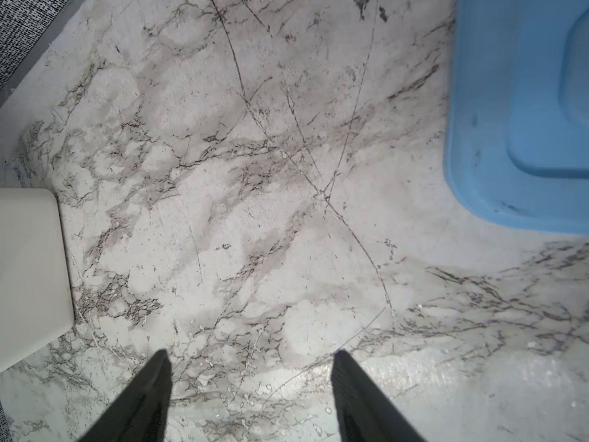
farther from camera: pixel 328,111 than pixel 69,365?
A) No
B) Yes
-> A
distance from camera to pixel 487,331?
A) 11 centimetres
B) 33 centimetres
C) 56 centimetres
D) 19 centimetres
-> D
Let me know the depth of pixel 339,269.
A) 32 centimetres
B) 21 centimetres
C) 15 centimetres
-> B
